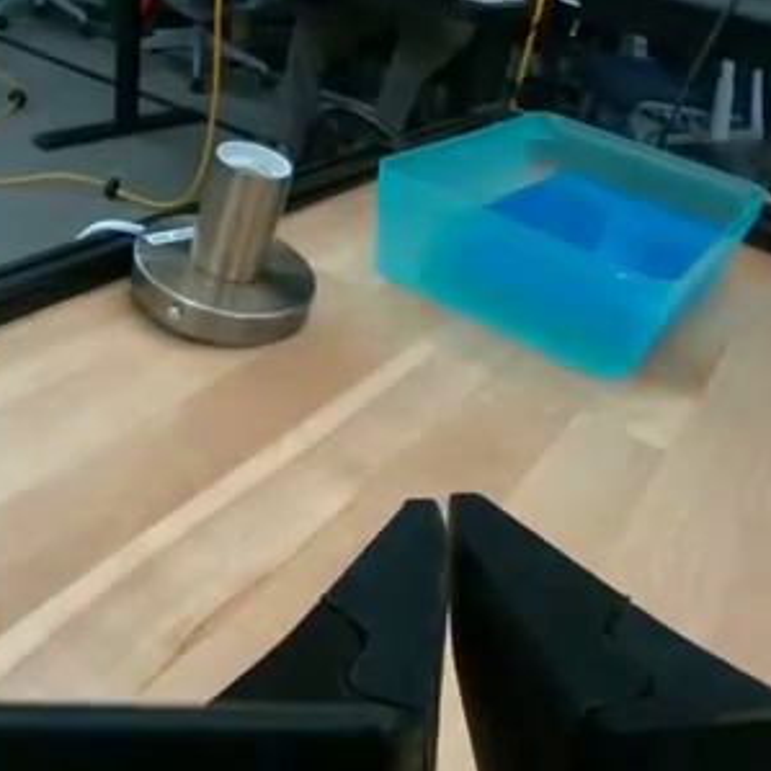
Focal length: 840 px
Question: Before the grasp: does the small metal cylinder @ (248, 181) fit within a 0.8 inches grip aperture?
Answer: no

Question: How far away from the viewer does the small metal cylinder @ (248, 181) sit?
Answer: 16 inches

